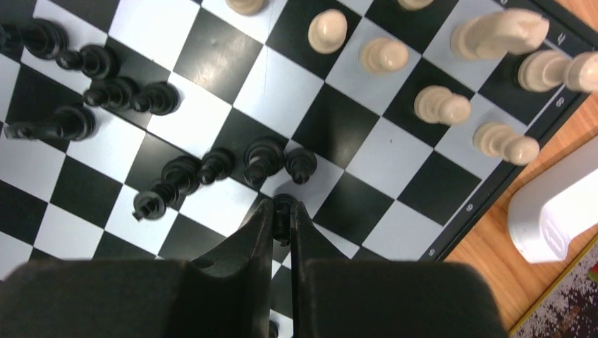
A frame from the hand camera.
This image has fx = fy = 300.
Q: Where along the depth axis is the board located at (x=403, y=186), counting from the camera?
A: The camera is 155 millimeters from the board located at (x=403, y=186).
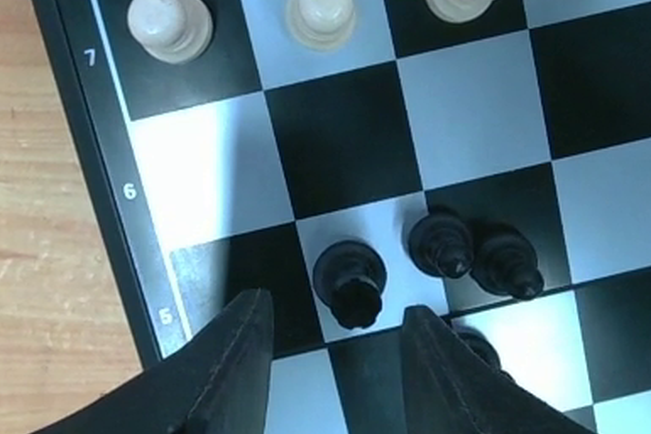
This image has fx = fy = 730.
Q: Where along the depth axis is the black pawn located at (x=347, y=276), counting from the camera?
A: The camera is 166 millimeters from the black pawn located at (x=347, y=276).
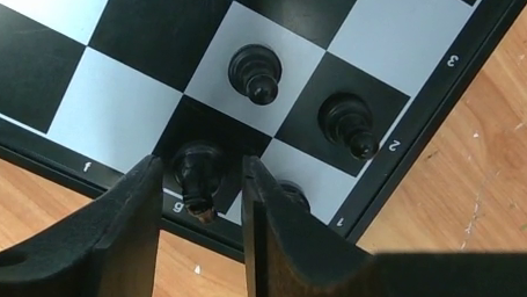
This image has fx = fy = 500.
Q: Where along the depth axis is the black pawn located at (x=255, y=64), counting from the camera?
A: The camera is 143 millimeters from the black pawn located at (x=255, y=64).
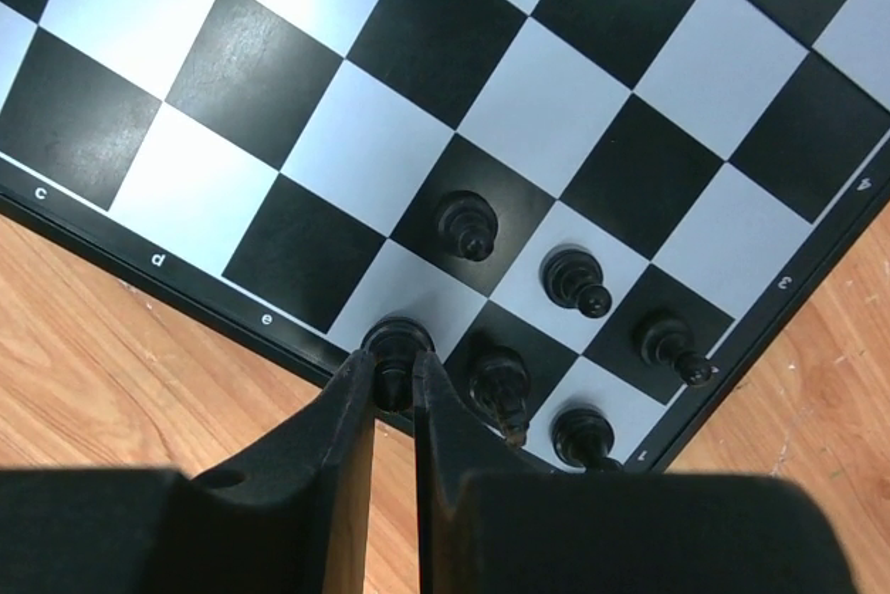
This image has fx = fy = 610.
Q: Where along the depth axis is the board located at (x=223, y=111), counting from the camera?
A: The camera is 147 millimeters from the board located at (x=223, y=111).
